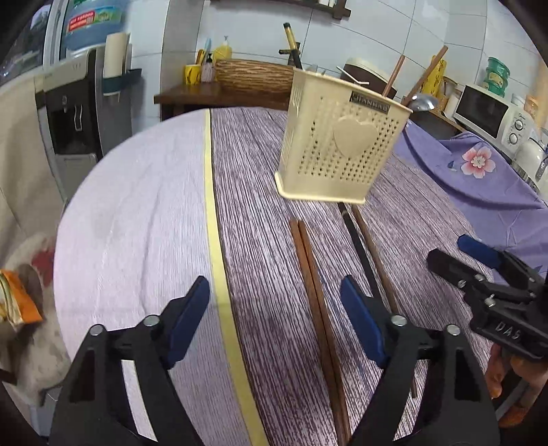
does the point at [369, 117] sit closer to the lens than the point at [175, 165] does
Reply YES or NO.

YES

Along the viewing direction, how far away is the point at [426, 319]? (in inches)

6.5 inches

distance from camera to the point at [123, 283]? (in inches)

5.6 inches

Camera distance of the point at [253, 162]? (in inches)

12.4 inches

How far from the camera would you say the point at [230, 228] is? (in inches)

8.4 inches

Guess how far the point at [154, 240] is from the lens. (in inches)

7.2 inches

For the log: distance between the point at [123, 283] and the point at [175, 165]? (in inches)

7.5 inches

